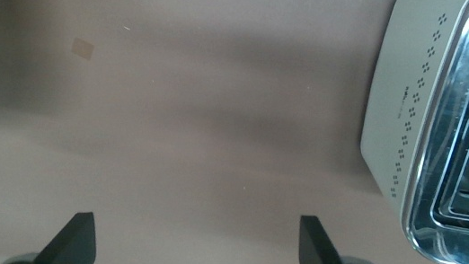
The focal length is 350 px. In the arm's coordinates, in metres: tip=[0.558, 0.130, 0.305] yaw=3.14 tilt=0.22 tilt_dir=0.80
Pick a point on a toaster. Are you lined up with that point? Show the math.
Toaster: at (435, 136)
Where the gripper would land: (248, 79)
Error right in the picture ≈ 0.158 m
Error up in the picture ≈ -0.001 m
Picture right, in the arm's axes = (cos(yaw), sin(yaw)) = (cos(3.14), sin(3.14)) = (-1.000, 0.002)
Picture up, in the arm's axes = (-sin(yaw), cos(yaw)) = (-0.002, -1.000)
Move = error right * picture right + error up * picture up = 0.158 * (-1.000, 0.002) + (-0.001) * (-0.002, -1.000) = (-0.158, 0.001) m
Goal = tip + move = (0.558, 0.130) + (-0.158, 0.001) = (0.400, 0.131) m
Length of the move = sqrt((-0.158)^2 + 0.001^2) = 0.158 m
Lined up (within 0.02 m)? 0.158 >= 0.02, so no
